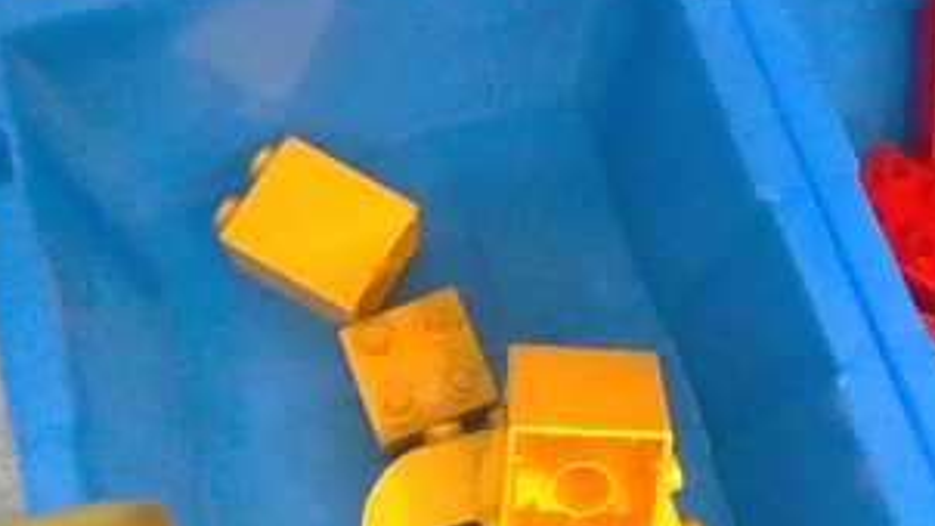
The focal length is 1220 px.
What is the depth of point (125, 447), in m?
0.24
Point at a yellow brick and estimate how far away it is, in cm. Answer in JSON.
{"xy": [314, 230], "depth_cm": 30.3}
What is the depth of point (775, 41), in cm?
25.4
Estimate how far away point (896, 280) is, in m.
0.24
